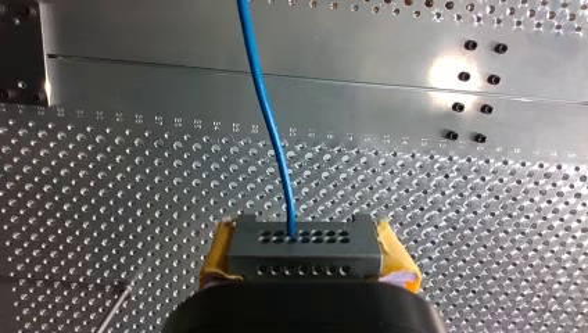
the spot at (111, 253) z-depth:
0.480 m.
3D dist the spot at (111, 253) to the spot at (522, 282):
0.480 m.
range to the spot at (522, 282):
0.496 m.
